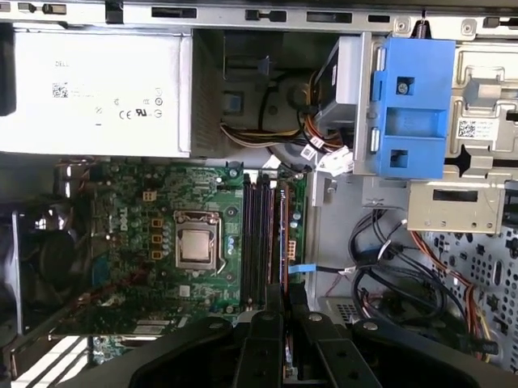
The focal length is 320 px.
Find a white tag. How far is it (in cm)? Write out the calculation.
Pixel: (470, 128)
Edges: (457, 128), (498, 129)
Size in pixels = sqrt((498 - 457)^2 + (129 - 128)^2) = 41 px
Actual size: about 2.5 cm
Distance = focal length * actual size / size in pixels = 320 * 2.5 / 41 = 19.5 cm
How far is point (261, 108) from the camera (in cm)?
34.9
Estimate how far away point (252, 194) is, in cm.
34.6
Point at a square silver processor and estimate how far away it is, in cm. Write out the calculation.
Pixel: (198, 228)
Edges: (197, 211), (197, 269)
Size in pixels = 269 - 211 = 58 px
Actual size: about 6.6 cm
Distance = focal length * actual size / size in pixels = 320 * 6.6 / 58 = 36.4 cm
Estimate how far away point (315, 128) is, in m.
0.309
